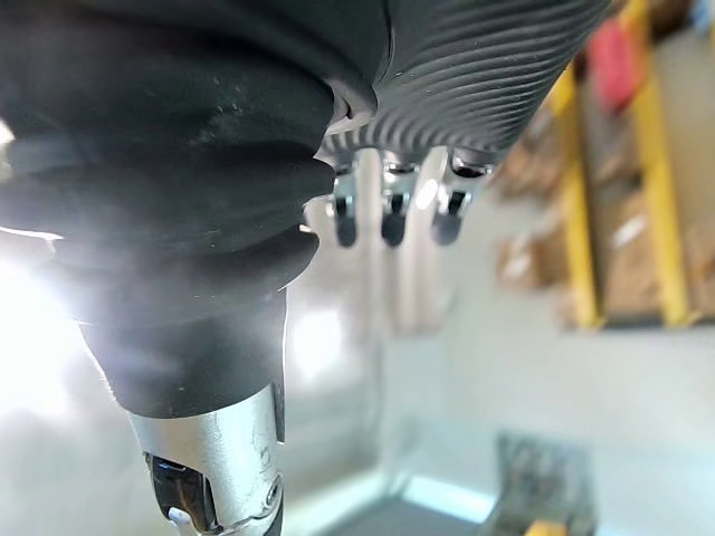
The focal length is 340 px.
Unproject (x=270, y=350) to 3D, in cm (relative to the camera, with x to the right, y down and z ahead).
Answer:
(-1.9, 1.6, 8.1)

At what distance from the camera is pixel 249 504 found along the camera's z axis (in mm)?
85

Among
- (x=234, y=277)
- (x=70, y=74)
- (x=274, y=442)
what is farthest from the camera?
(x=274, y=442)

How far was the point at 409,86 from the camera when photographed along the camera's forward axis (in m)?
0.07

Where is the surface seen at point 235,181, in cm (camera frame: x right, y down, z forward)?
(-1.8, -1.6, 5.4)

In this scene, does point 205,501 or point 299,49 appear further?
point 205,501

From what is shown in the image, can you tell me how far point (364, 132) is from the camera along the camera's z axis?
0.300 feet

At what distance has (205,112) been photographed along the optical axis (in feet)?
0.15

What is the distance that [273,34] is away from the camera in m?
0.04

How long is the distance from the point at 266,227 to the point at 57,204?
0.03 metres

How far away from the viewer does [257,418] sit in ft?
0.27

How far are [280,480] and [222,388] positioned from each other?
39mm

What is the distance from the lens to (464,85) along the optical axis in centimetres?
7.0

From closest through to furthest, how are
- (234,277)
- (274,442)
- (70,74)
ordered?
(70,74) < (234,277) < (274,442)

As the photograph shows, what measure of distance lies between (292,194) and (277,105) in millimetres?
15

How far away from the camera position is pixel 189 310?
6.1 centimetres

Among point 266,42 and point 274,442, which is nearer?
point 266,42

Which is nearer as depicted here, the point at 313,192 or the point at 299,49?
the point at 299,49

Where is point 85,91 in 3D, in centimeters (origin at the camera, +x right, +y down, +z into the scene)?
(-3.3, -2.4, 4.2)

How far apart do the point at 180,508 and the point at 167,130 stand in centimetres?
8.5

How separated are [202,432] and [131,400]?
0.055 ft

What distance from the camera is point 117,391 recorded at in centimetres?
7.3
